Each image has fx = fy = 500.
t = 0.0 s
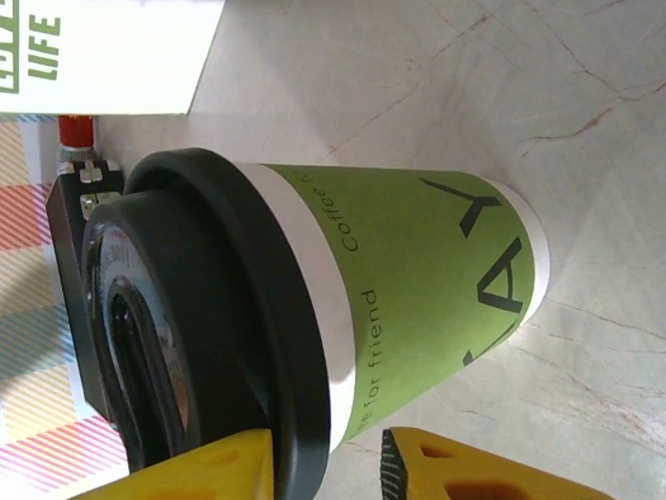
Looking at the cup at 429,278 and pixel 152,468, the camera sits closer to pixel 152,468.
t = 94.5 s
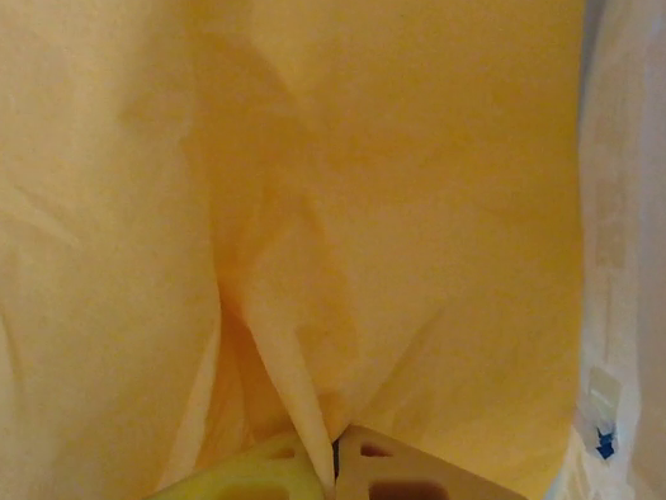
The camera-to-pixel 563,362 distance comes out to 11.3 cm.
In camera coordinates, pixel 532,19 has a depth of 10.2 cm.
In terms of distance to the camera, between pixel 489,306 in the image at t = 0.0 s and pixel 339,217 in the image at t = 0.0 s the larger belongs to pixel 489,306 in the image at t = 0.0 s.
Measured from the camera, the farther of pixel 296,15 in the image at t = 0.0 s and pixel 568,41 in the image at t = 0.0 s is pixel 296,15 in the image at t = 0.0 s.
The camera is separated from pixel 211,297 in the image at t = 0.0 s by 8.8 cm.
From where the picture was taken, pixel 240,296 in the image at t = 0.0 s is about 9.0 cm away.
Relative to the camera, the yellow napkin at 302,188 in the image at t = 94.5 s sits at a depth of 10.3 cm.
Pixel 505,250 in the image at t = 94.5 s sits 10.9 cm from the camera.
